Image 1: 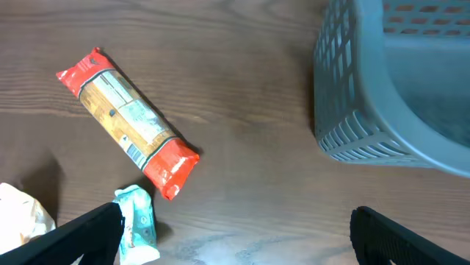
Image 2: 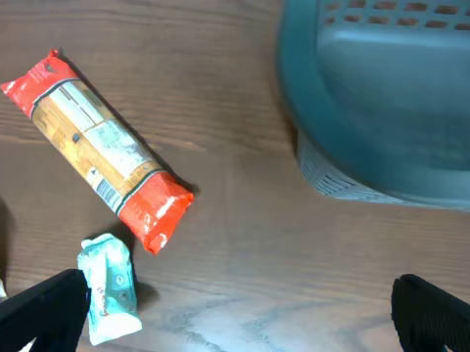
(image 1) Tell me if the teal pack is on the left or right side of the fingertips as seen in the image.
left
